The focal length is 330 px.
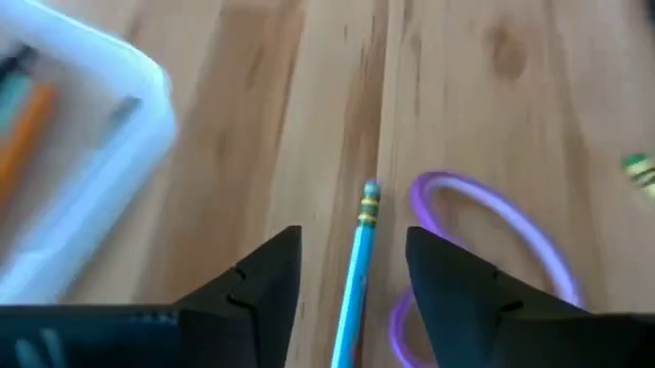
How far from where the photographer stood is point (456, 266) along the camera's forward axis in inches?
3.01

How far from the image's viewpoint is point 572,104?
16.4 cm

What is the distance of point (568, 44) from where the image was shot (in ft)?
0.584

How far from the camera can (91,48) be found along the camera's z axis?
15.3 centimetres

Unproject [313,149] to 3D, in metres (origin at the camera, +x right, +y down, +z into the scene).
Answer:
(-0.007, -0.017, 0.148)

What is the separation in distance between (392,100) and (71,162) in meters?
0.143

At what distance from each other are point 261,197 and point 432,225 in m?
0.071

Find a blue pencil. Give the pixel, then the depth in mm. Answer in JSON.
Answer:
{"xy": [357, 256], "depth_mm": 130}

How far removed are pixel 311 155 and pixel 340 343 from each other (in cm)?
7.7

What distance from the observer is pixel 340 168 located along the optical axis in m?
0.146

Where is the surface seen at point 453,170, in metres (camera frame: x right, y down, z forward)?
(0.056, -0.007, 0.148)

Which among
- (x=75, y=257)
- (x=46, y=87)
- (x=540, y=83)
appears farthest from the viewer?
(x=540, y=83)

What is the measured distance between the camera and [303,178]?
0.144 m

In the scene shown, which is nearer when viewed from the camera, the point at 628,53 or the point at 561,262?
the point at 561,262

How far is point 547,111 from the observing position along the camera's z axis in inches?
6.38

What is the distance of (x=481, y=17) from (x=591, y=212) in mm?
115

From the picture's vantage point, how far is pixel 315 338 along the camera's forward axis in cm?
12.2

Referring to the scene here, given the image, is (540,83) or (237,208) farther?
(540,83)
